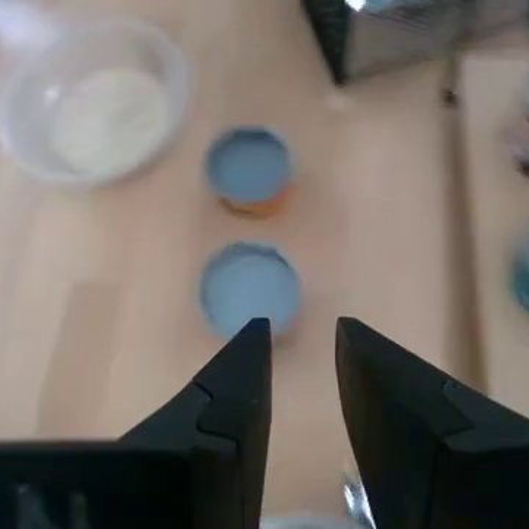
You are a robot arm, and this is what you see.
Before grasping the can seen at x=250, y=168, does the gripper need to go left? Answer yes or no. yes
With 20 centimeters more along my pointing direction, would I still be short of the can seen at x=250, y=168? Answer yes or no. yes
